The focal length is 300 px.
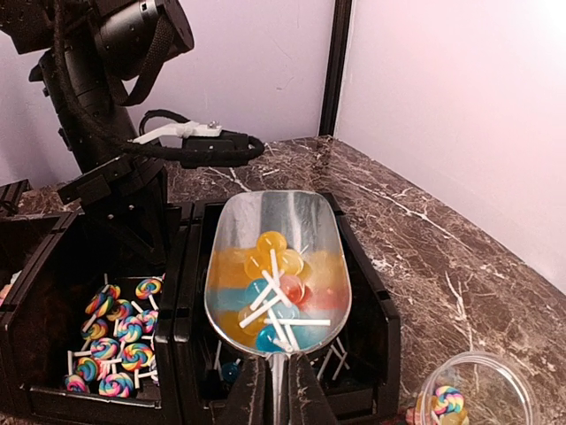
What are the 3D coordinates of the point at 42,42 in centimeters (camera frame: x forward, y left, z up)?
(15.0, 16.9, 12.4)

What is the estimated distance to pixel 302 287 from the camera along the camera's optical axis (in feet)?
0.417

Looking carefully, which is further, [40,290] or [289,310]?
[40,290]

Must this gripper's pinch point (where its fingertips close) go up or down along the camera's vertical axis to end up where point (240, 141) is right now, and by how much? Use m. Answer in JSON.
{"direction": "up", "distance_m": 0.106}

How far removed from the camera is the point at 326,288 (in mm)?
123

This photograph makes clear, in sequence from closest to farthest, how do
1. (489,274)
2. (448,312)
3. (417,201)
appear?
(448,312), (489,274), (417,201)

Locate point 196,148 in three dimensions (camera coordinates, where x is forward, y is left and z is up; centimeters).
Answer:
(20.9, 5.6, 4.6)

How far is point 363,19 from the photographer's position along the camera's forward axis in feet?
1.915

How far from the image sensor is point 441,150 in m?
0.514

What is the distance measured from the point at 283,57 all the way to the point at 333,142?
234 mm

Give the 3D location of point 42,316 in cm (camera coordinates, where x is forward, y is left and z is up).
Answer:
(16.5, 16.8, -7.5)

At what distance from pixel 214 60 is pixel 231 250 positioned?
54.3cm

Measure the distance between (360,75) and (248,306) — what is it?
2.215ft

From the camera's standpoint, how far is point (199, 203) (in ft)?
0.816

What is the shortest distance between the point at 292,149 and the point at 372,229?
11.64 inches

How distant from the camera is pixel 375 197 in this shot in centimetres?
49.9

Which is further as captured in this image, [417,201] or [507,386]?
[417,201]

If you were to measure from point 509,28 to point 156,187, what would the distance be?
558 millimetres

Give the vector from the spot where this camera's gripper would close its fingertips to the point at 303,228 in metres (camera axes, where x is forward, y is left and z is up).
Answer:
(0.060, -0.014, 0.044)

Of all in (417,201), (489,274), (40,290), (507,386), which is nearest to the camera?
(40,290)

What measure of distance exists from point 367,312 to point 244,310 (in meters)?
0.093

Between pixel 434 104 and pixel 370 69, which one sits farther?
pixel 370 69

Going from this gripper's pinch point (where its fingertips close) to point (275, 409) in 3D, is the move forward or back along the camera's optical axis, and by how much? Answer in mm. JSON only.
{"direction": "back", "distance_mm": 31}

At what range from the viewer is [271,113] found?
69.2 cm

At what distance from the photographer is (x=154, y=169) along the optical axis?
0.228m

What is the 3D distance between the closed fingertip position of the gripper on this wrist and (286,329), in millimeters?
17

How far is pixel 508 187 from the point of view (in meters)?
0.406
